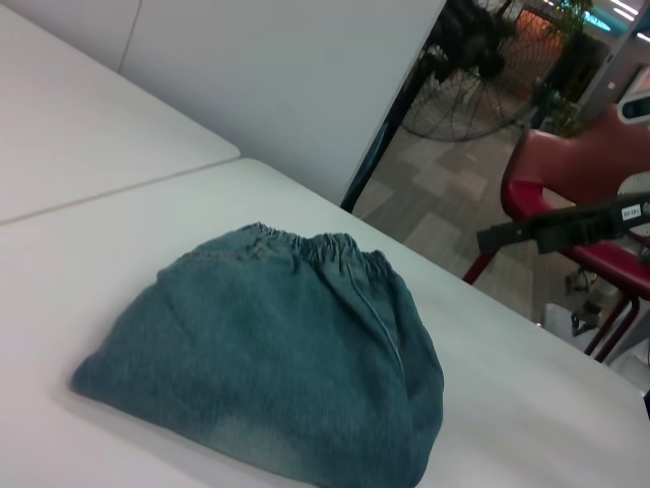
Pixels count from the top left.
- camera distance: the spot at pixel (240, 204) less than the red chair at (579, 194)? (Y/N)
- Y
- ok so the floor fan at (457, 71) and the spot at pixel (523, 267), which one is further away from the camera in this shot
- The spot at pixel (523, 267)
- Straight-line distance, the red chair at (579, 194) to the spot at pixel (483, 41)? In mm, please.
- Approx. 446 mm
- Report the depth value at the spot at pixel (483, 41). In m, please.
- Approx. 1.44 m
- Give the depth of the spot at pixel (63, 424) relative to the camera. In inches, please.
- Approx. 14 in
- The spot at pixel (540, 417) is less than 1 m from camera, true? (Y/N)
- Y
